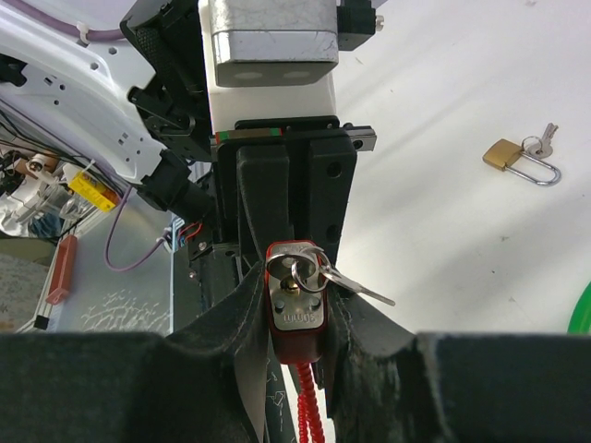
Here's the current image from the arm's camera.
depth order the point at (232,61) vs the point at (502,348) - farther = The point at (232,61)
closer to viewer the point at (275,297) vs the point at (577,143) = The point at (275,297)
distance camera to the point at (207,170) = 70.8 cm
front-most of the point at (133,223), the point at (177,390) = The point at (177,390)
